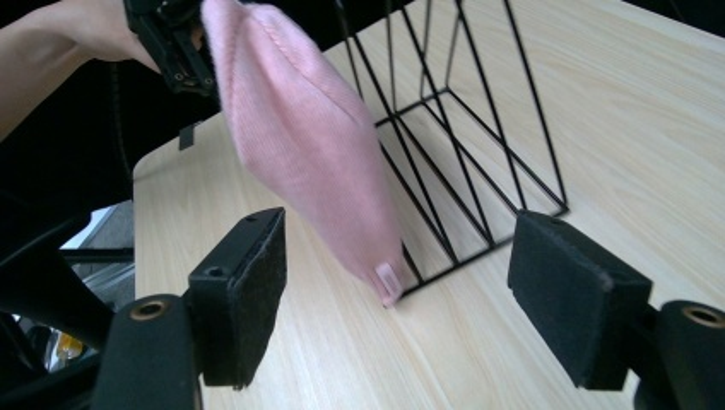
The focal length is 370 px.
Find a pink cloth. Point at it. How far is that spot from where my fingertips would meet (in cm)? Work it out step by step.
Where the fingertips would meet: pixel (391, 226), depth: about 11.2 cm
Pink cloth: pixel (294, 111), depth: about 19.1 cm
Forward = object depth - fingertip depth = 19.1 - 11.2 = 7.9 cm
Right of the fingertips: about -4.3 cm
Down from the fingertips: about -5.4 cm
Straight-line distance = sqrt(forward^2 + right^2 + down^2) = sqrt(7.9^2 + (-4.3)^2 + (-5.4)^2) = 10.5 cm
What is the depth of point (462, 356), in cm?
25.3
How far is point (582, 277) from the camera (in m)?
0.07
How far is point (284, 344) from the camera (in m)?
0.30
